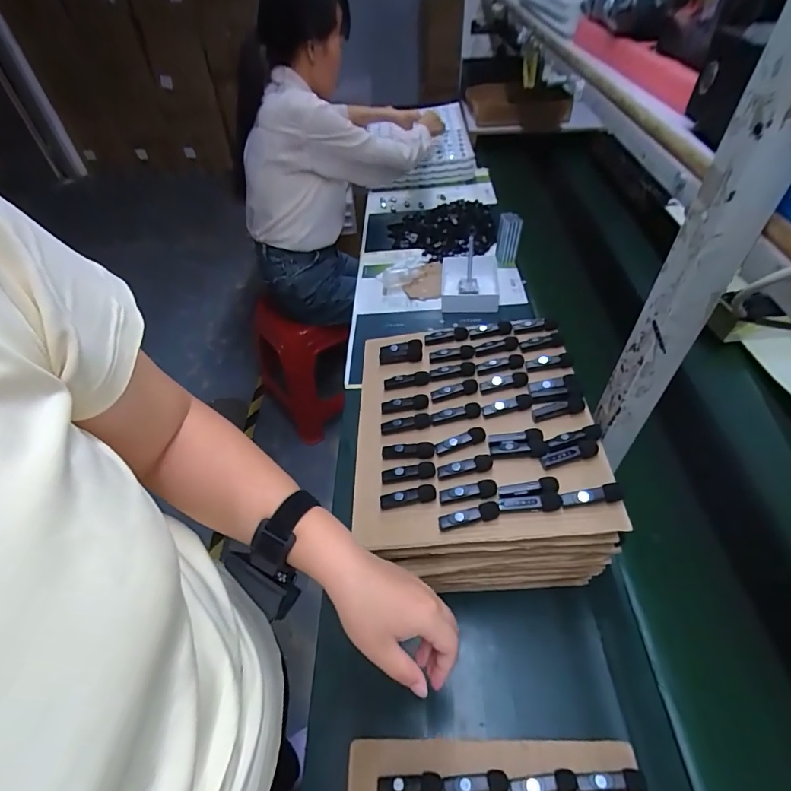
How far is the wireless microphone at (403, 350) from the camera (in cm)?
67.5
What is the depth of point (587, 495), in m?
0.469
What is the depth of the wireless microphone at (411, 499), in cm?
51.0
